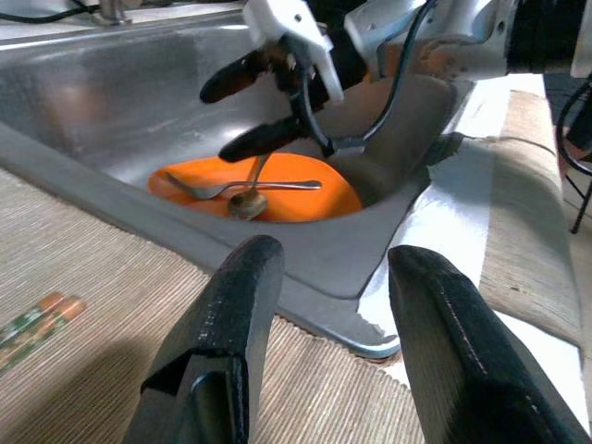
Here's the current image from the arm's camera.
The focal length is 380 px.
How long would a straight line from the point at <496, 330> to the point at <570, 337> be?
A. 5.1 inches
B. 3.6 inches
A
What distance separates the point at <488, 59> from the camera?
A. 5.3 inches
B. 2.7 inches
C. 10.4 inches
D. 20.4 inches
C
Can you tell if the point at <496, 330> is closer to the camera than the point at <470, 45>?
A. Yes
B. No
A
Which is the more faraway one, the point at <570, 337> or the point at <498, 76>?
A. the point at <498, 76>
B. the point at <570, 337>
A
